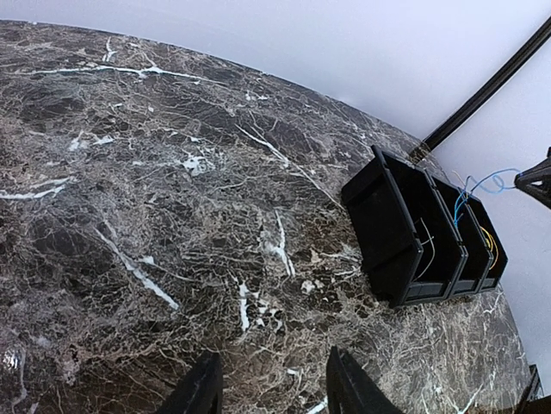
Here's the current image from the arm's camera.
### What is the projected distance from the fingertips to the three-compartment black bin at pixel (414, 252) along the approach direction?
Approx. 6.2 inches.

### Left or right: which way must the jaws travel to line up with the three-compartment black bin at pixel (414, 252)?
I'd say right.

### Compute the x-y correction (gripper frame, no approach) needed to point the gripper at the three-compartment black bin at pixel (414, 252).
Move the gripper 5.4 inches right and 2.2 inches down.

